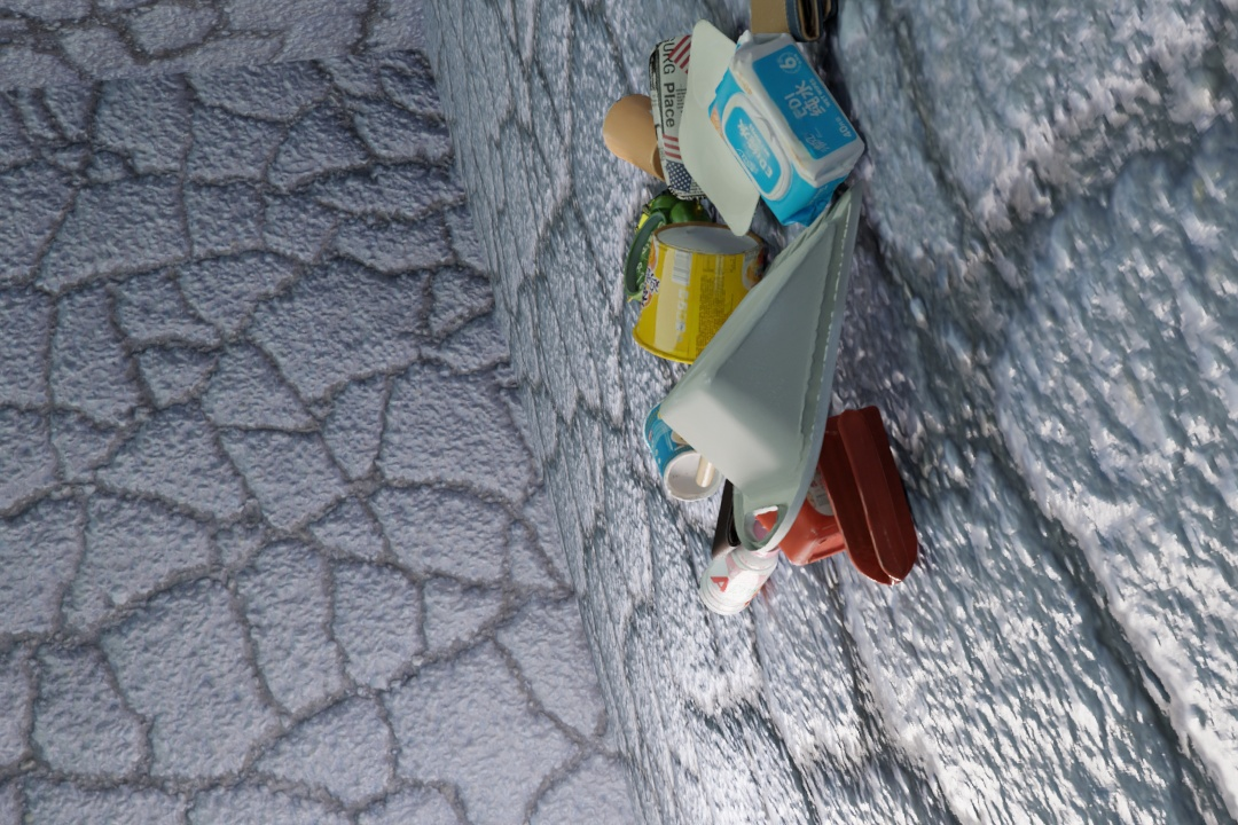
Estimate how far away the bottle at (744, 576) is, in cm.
122.2
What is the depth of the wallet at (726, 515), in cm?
113.8
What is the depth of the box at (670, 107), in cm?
107.7
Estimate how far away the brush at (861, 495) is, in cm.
85.6
